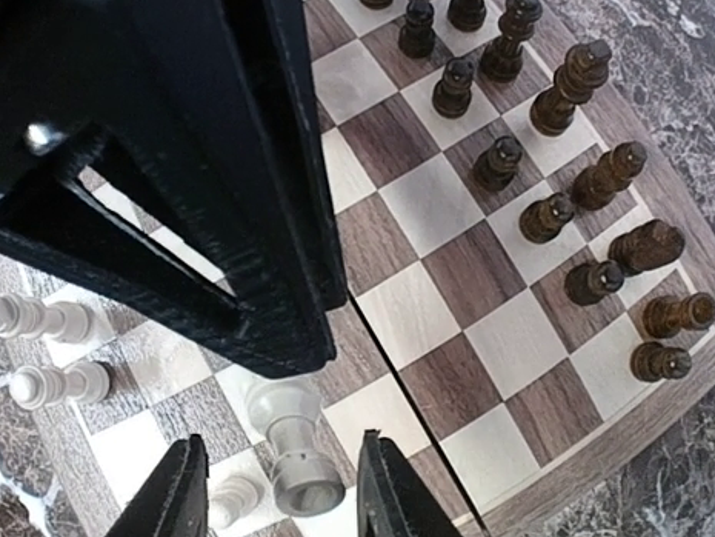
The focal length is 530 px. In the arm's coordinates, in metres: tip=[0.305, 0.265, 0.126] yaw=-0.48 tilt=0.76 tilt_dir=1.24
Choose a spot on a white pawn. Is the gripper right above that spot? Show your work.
White pawn: pixel (37, 386)
Spot straight below the gripper: (283, 461)
Offset right in the image ≈ -0.087 m
Offset up in the image ≈ 0.007 m
Image right, in the arm's axes = (cos(yaw), sin(yaw)) = (cos(-0.48), sin(-0.48)) = (0.887, -0.462)
Image up, in the arm's axes = (-sin(yaw), cos(yaw)) = (0.462, 0.887)
Move = offset right · image right + offset up · image up = -0.087 · (0.887, -0.462) + 0.007 · (0.462, 0.887) = (-0.074, 0.046) m
Target = tip + move = (0.305, 0.265) + (-0.074, 0.046) = (0.231, 0.311) m
Length of the move = √((-0.074)² + 0.046²) = 0.087 m
Lined up (within 0.02 m)? 0.087 ≥ 0.02, so no
